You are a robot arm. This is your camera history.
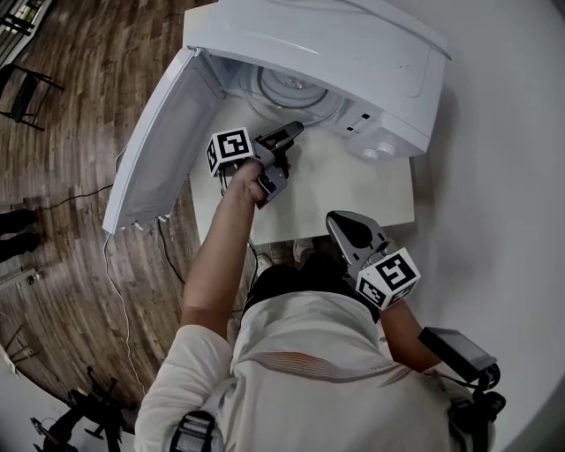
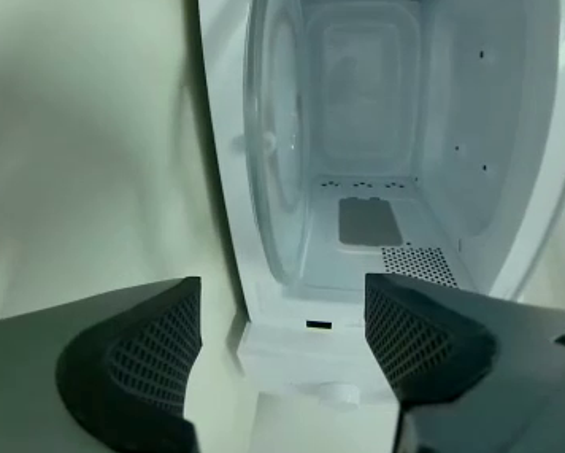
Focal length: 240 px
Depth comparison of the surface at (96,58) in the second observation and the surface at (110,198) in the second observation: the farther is the surface at (110,198) in the second observation.
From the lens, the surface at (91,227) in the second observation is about 11 centimeters away.
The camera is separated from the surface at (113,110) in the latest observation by 10 centimeters.
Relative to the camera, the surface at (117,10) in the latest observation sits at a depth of 8 centimeters.
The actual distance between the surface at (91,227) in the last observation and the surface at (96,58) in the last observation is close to 9 centimeters.
